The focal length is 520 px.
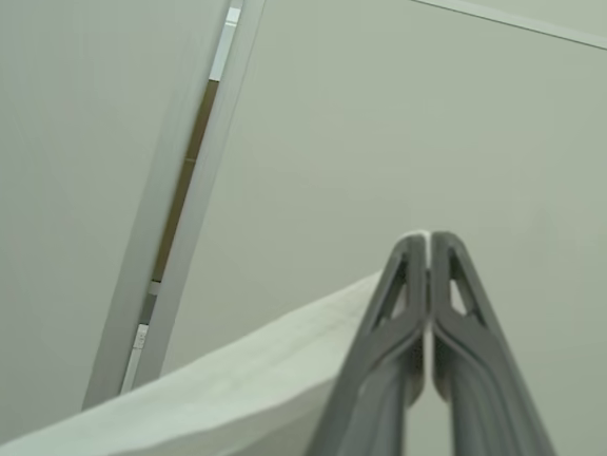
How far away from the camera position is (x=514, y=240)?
0.711 m

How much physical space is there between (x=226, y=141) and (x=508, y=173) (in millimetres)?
409

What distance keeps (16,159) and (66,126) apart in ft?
0.251

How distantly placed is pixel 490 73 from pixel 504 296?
1.104ft

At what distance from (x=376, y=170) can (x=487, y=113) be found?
190 mm

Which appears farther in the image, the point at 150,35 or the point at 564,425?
the point at 150,35

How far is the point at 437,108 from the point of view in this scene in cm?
74.6

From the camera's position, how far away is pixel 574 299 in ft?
2.270

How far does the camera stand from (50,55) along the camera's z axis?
789 millimetres

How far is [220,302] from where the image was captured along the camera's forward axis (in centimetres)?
73.0

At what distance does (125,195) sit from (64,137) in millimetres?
116

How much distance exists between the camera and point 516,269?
0.705m

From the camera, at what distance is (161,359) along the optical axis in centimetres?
72.1

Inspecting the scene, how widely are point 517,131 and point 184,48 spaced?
499mm

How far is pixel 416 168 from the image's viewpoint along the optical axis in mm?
737

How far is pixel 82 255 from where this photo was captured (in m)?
0.746

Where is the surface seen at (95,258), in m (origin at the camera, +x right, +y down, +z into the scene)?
(-0.263, 0.038, 0.744)

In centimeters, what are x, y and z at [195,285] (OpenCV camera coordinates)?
(-13.7, 7.6, 73.6)

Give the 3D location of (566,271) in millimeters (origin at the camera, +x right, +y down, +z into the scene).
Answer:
(379, 66, 698)

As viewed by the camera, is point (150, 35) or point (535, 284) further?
point (150, 35)
